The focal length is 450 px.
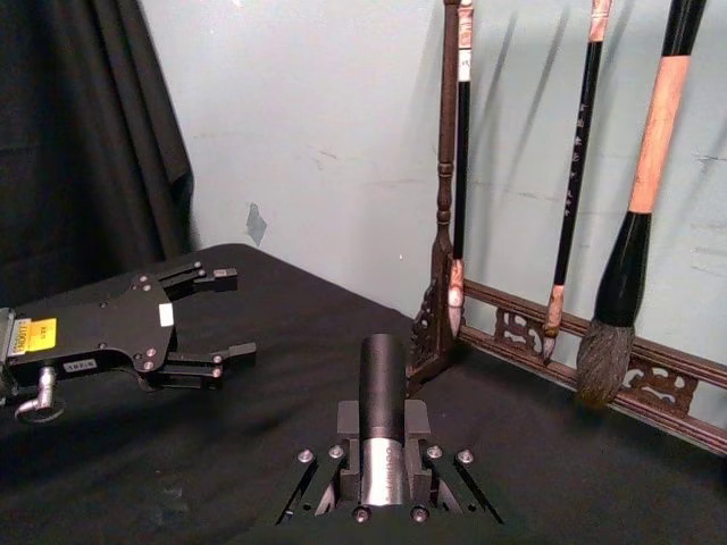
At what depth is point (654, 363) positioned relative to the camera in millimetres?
291

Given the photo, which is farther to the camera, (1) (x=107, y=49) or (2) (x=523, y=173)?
(1) (x=107, y=49)

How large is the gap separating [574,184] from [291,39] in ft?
1.356

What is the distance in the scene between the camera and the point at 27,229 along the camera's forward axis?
0.760 meters

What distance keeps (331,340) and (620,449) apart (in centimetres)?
29.3

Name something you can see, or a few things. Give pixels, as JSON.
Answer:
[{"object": "water-based marker", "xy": [382, 386]}]

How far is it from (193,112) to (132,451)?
0.606 m

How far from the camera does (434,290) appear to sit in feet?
1.301

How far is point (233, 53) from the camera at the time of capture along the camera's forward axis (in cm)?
64.0

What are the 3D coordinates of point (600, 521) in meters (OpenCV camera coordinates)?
(0.158, 0.165, 0.293)

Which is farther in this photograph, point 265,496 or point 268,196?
point 268,196

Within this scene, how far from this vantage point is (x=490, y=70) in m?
0.368

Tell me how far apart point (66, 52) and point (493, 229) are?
76.5 cm

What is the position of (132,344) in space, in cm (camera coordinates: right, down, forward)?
(-14.4, 4.5, 28.1)

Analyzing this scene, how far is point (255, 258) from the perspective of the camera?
0.743m

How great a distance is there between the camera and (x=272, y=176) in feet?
2.222

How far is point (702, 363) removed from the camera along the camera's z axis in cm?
27.2

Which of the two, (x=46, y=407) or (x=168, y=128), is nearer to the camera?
(x=46, y=407)
